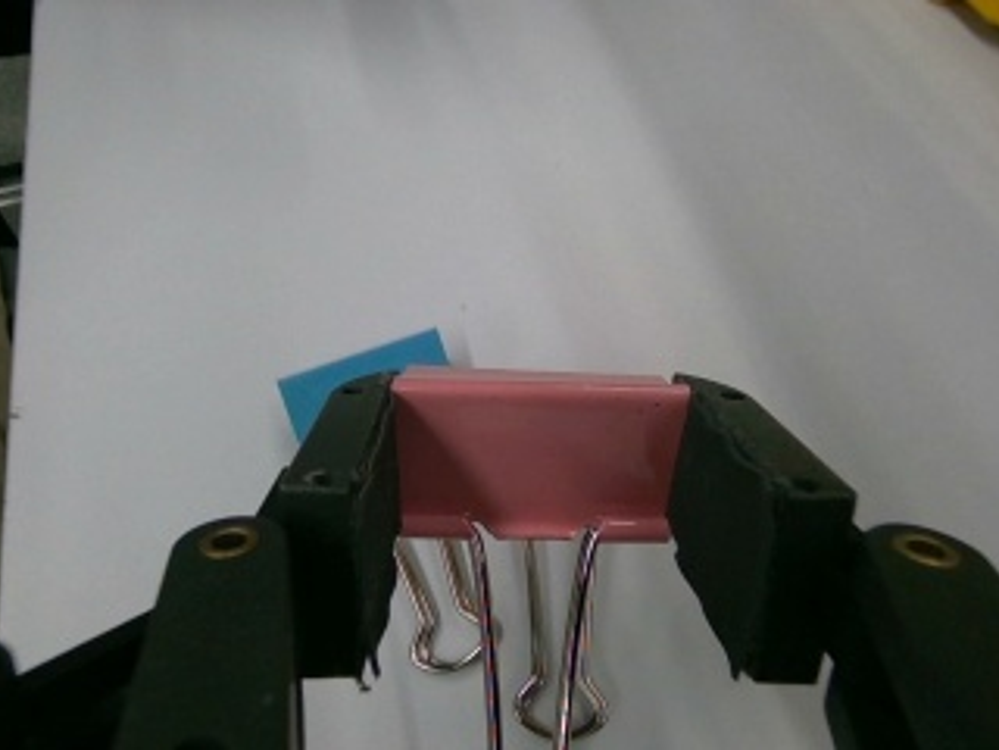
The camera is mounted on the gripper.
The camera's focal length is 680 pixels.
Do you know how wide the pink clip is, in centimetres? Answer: 2.0
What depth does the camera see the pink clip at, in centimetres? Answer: 8.1
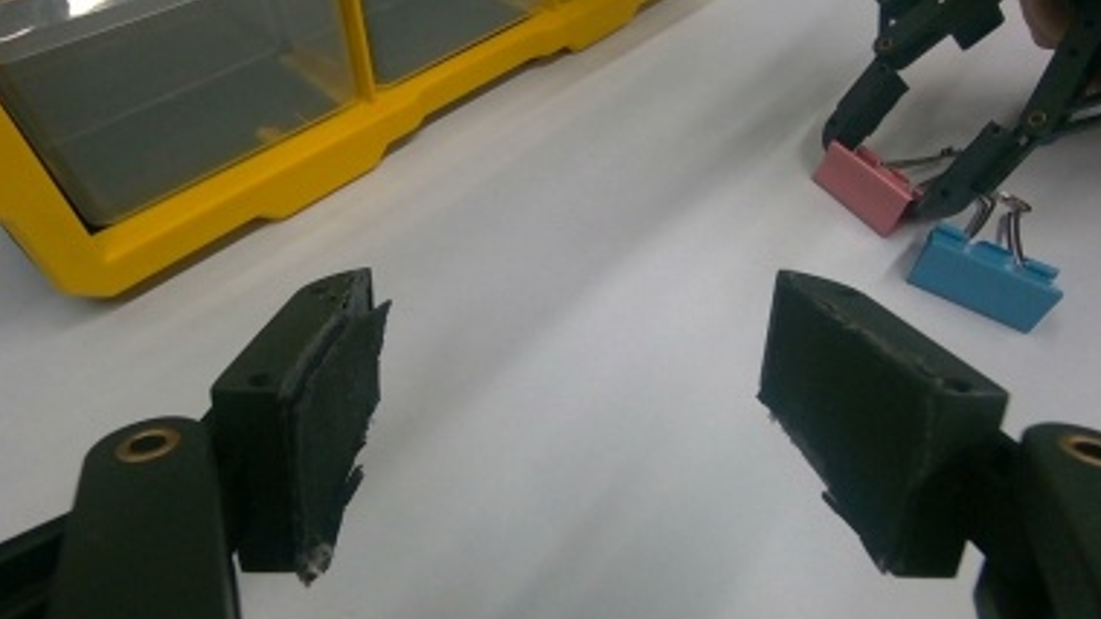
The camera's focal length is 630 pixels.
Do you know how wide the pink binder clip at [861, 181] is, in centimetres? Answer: 2.0
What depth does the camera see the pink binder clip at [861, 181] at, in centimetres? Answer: 25.8
